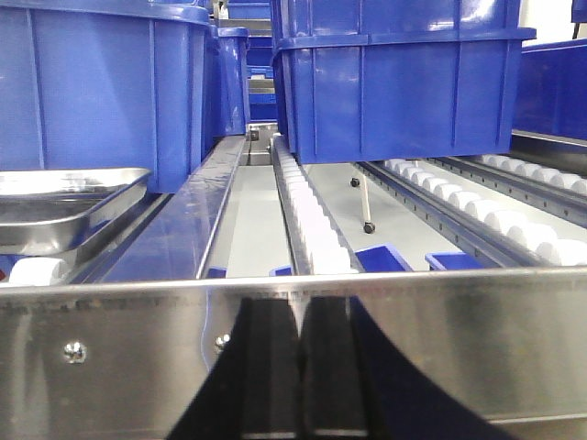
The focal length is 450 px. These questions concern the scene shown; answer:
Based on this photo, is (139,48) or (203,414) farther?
(139,48)

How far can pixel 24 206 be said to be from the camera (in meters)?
0.37

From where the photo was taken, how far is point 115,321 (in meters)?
0.15

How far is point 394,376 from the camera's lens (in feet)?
0.26

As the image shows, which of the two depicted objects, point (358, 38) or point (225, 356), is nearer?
point (225, 356)

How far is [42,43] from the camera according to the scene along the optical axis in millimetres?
391

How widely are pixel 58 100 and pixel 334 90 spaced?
0.35 meters

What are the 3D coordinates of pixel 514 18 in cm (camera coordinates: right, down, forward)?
(29.4, -25.0, 61.0)

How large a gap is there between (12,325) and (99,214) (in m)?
0.17

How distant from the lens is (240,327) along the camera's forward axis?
98 millimetres

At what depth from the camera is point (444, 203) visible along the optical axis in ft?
1.58

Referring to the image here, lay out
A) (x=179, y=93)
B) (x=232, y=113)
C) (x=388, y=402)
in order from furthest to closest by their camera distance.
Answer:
(x=232, y=113), (x=179, y=93), (x=388, y=402)

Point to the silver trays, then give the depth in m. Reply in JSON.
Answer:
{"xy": [64, 198], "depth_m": 0.392}

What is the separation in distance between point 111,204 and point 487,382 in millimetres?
273

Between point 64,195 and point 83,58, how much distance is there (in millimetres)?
123

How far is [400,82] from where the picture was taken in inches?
24.73

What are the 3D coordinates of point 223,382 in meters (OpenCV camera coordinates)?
(-0.013, 0.032, 0.081)

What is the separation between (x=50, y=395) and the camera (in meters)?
0.15
